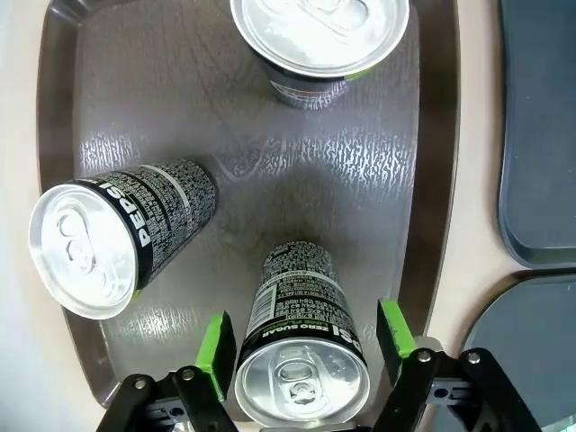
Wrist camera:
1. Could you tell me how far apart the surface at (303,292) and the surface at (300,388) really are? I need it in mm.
48 mm.
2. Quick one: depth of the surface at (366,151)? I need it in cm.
20.4 cm.
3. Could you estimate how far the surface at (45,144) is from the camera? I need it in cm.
18.9 cm.
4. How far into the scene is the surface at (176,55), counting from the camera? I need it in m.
0.190 m.
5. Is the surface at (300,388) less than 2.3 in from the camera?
No.
